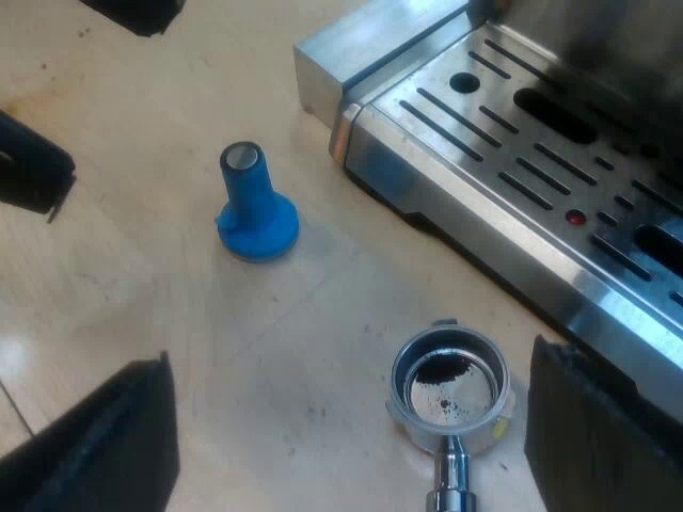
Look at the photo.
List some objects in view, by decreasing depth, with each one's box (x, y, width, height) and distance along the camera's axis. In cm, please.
- blue coffee tamper: [216, 142, 83, 120]; 39.7 cm
- silver espresso machine: [295, 0, 388, 421]; 38.7 cm
- metal portafilter: [387, 320, 128, 192]; 34.4 cm

